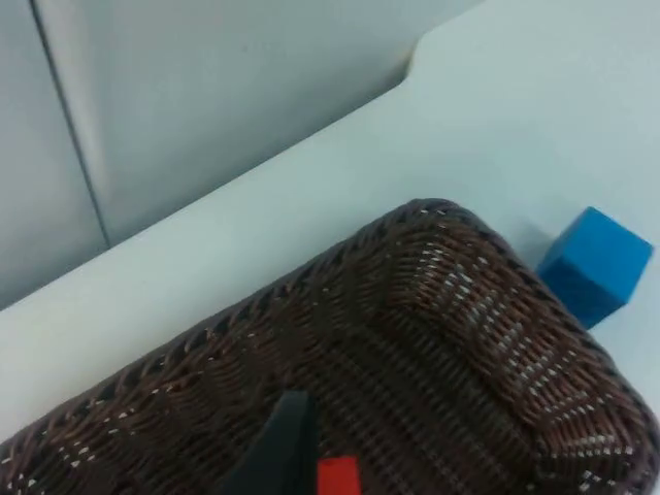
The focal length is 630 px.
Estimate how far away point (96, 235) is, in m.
0.427
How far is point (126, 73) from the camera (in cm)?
33.0
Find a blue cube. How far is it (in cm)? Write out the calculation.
Location: (592, 267)
Endpoints: (563, 232), (629, 297)
Size in the image = sqrt((629 - 563)^2 + (297 - 232)^2) = 93 px
Real size ≈ 5.6 cm
Distance from the camera = focal length * real size / size in the image = 630 * 5.6 / 93 = 37.9 cm
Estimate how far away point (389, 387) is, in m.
0.366
